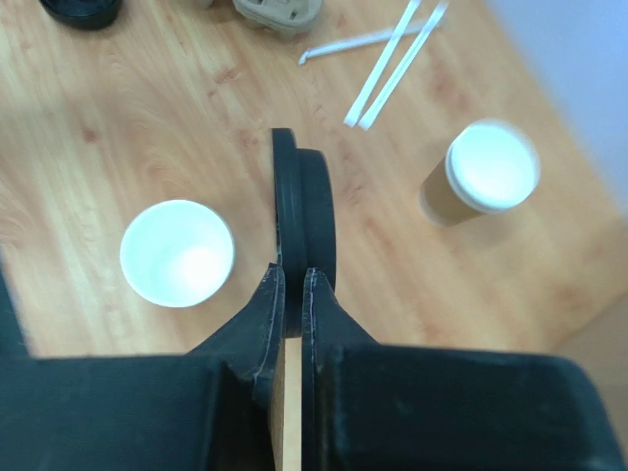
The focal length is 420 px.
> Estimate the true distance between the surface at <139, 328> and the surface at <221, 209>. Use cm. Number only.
14.4
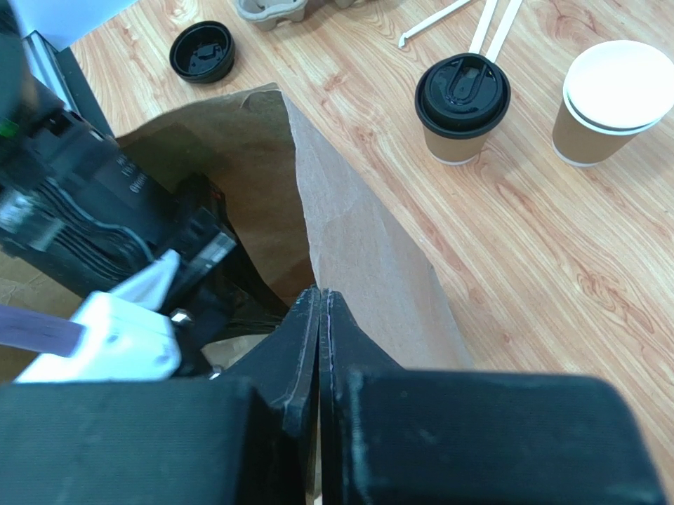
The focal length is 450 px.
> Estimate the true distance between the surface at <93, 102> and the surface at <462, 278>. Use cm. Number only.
56.2
